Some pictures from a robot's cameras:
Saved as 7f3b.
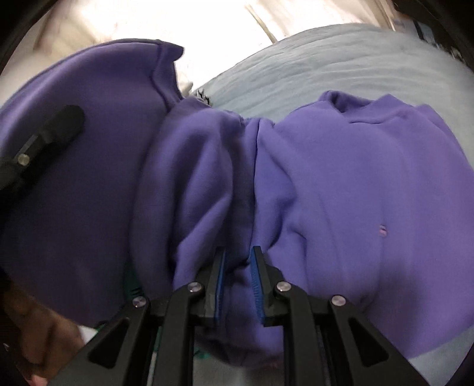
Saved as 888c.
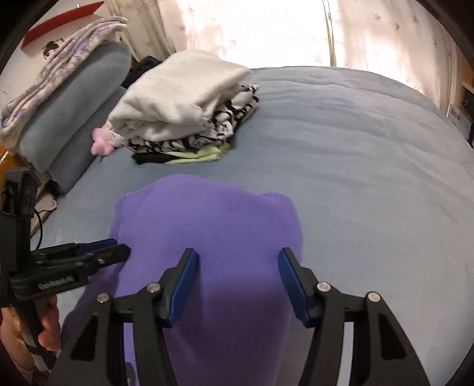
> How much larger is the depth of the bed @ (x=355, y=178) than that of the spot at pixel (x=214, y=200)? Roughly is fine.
8 cm
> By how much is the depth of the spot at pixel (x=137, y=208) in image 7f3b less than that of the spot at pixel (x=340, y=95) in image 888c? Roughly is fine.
33 cm
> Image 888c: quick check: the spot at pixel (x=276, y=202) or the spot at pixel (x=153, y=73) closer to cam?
The spot at pixel (x=276, y=202)
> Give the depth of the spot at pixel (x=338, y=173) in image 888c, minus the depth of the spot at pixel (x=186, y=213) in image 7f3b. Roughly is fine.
15 cm
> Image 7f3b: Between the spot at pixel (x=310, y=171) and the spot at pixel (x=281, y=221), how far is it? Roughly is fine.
4 cm
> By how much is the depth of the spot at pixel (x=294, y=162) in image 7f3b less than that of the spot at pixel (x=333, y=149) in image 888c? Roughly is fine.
15 cm
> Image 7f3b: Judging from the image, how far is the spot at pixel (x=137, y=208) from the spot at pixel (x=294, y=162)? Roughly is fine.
12 cm
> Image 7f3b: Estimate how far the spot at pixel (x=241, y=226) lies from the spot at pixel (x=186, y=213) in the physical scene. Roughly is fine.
5 cm
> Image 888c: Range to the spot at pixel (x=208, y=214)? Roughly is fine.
15 cm
